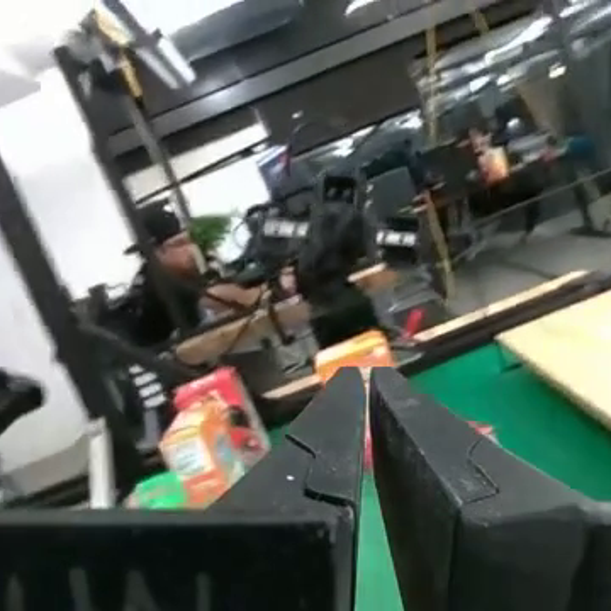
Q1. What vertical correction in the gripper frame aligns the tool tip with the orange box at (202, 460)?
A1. down 249 mm

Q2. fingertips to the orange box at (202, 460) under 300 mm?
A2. no

